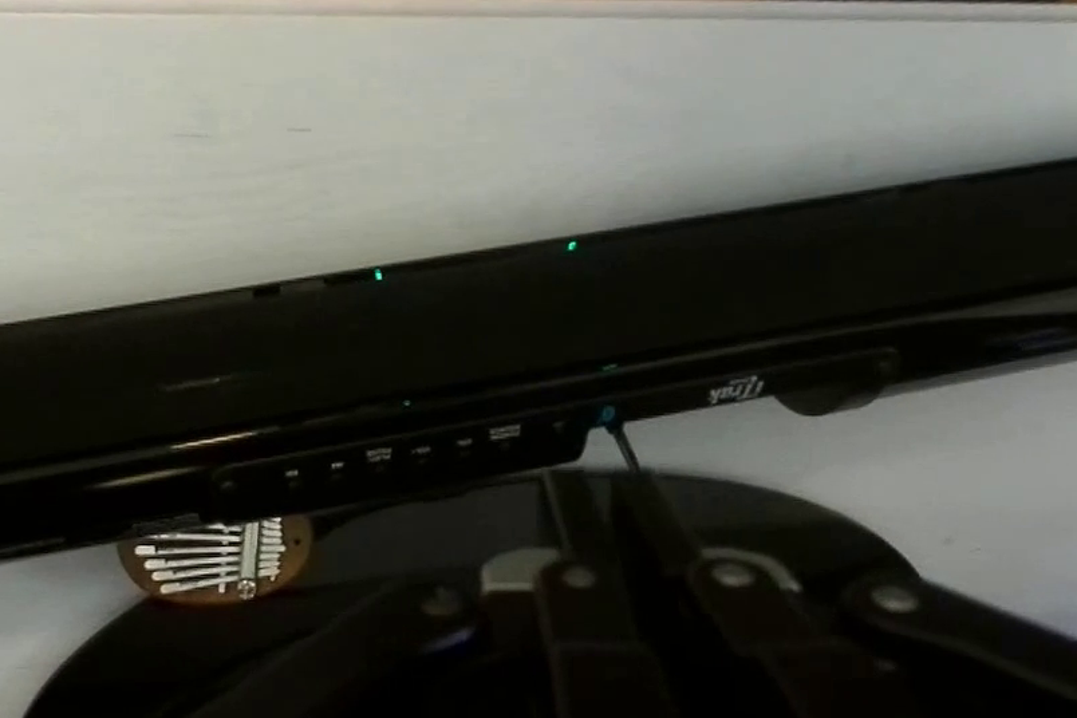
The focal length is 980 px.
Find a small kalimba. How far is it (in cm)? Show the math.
Location: (223, 561)
Opposite edges: (127, 571), (313, 554)
Span in pixels = √((313 − 127)² + (571 − 554)²) = 187 px
True span ≈ 6.8 cm
Distance = focal length × true span ÷ span in pixels = 980 × 6.8 ÷ 187 = 35.6 cm
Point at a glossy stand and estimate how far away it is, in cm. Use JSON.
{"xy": [772, 519], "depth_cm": 40.9}
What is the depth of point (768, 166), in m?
0.37
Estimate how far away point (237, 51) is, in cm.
32.8
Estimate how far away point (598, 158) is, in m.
0.36
